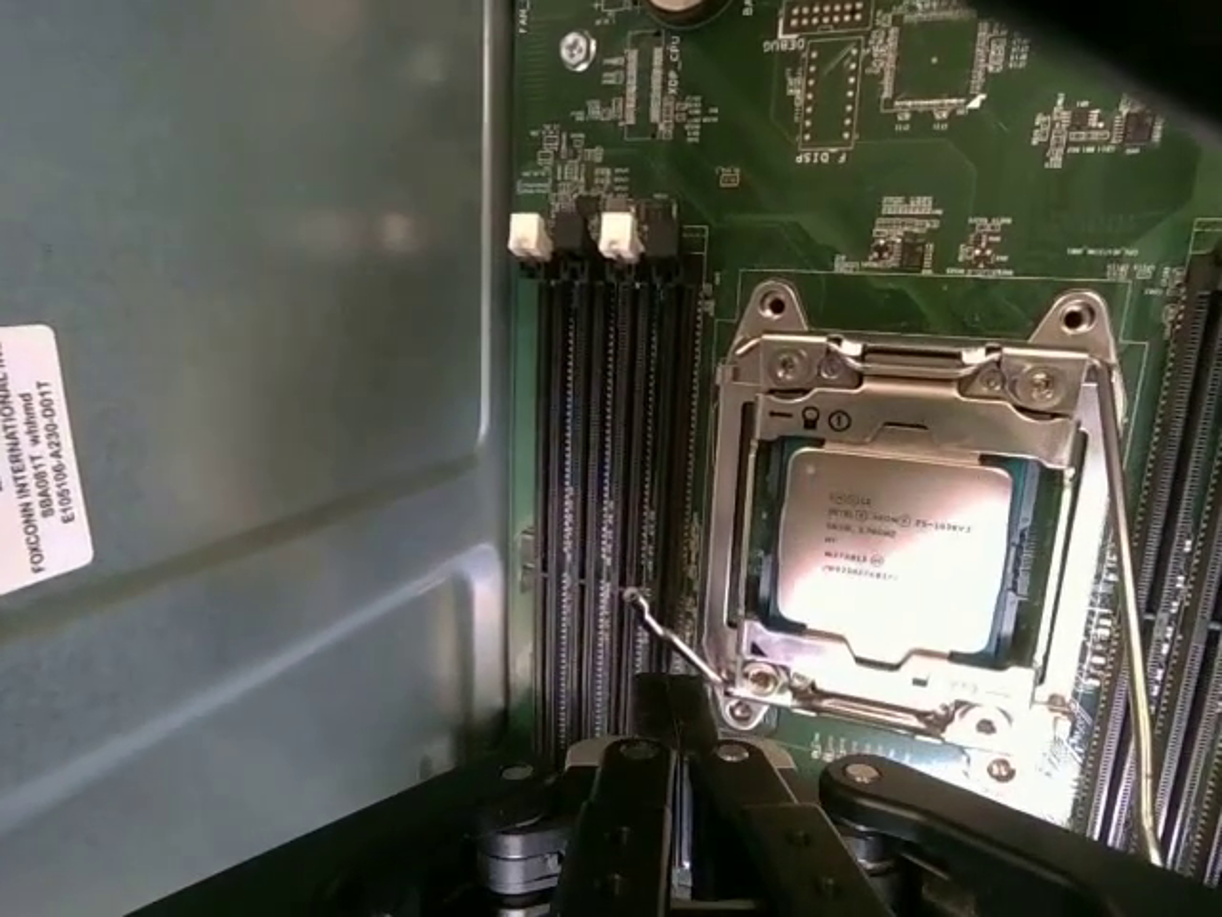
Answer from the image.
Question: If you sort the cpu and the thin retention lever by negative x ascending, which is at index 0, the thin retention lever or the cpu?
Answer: the thin retention lever

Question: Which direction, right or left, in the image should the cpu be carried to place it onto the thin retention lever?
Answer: right

